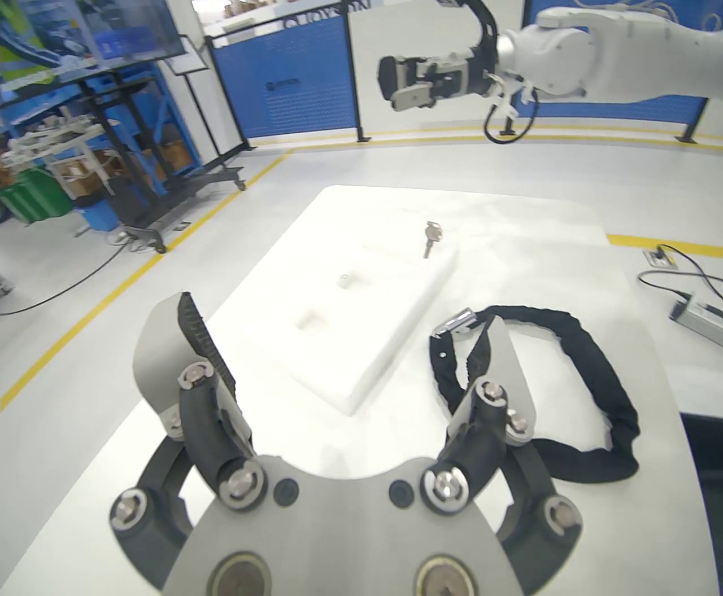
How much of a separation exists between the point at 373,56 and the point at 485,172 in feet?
4.894

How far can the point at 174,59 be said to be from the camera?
78.82 inches

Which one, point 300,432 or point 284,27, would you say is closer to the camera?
point 300,432

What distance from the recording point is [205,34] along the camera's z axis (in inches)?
101.05

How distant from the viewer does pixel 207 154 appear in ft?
9.244

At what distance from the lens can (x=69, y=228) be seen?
250.6cm

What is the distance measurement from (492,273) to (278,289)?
340 millimetres

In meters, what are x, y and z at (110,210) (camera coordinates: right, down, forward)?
(-2.011, -0.794, 2.198)

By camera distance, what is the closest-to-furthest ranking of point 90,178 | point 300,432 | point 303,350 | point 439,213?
1. point 300,432
2. point 303,350
3. point 439,213
4. point 90,178

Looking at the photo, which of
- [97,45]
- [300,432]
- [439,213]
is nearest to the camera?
[300,432]

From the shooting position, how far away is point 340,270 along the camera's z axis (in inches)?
16.70

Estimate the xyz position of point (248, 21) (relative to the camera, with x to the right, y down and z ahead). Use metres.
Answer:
(-0.950, -2.755, 2.433)

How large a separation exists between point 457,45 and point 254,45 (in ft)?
6.247

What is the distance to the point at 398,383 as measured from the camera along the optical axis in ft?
1.029

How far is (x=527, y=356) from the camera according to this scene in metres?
0.316

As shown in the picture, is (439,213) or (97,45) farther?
(97,45)

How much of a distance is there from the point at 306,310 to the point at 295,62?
3.183 meters

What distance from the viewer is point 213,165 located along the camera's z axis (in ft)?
9.203

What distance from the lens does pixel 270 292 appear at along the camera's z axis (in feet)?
1.484

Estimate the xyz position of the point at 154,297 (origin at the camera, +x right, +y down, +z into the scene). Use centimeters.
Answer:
(-107.6, -3.0, 148.6)

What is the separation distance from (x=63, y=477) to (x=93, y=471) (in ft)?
3.342

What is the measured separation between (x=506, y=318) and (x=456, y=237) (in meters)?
0.212

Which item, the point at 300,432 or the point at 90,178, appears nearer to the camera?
the point at 300,432
